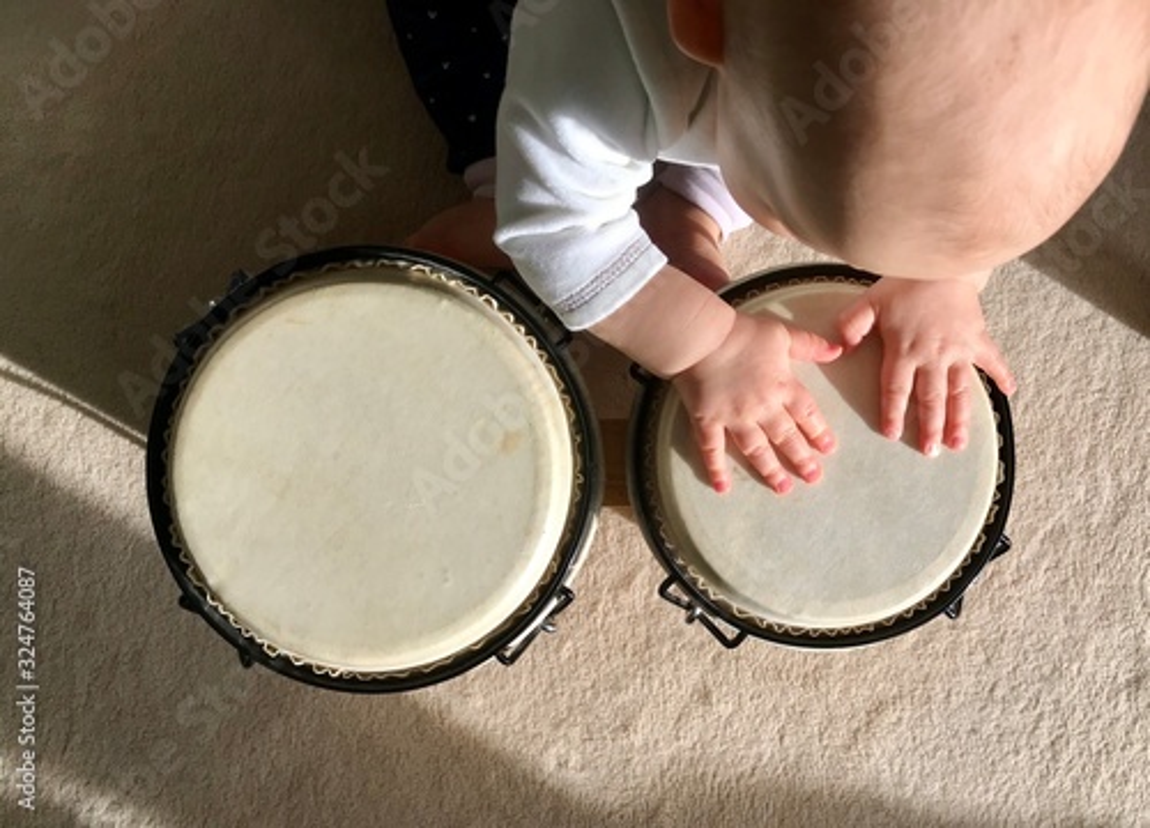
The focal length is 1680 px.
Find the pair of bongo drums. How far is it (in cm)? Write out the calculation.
Location: (493, 477)
Endpoints: (148, 449), (1003, 518)
Size in the image = √((1003 - 148)² + (518 - 449)²) = 858 px
Real size ≈ 43.4 cm
Depth = focal length · real size / size in the image = 1680 · 43.4 / 858 = 85.0 cm
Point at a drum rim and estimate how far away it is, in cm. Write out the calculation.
Location: (550, 362)
Endpoints: (146, 463), (601, 468)
Size in the image = √((601 - 146)² + (468 - 463)²) = 455 px
Real size ≈ 23.4 cm
Depth = focal length · real size / size in the image = 1680 · 23.4 / 455 = 86.4 cm
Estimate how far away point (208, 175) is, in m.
1.098
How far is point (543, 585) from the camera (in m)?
0.859
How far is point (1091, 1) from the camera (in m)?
0.618
